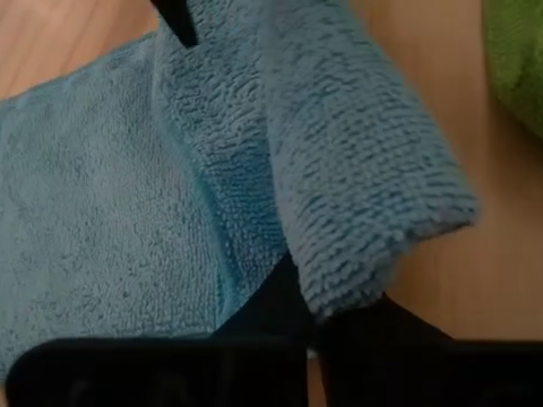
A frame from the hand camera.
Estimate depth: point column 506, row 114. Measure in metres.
Estimated at 0.116 m.
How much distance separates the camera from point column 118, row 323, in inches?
5.1 in, roughly.
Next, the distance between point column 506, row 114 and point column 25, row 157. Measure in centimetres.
Around 20.9 cm.
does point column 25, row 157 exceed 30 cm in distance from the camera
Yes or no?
No.
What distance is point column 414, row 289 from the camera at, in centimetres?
Roughly 10.3 cm from the viewpoint.
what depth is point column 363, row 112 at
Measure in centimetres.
Estimated at 8.4 cm.
